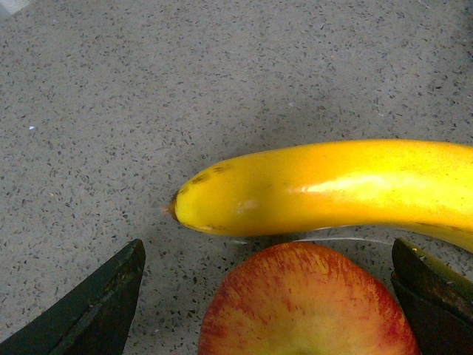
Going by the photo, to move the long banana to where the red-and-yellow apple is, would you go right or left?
left
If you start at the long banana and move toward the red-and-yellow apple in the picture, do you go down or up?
down
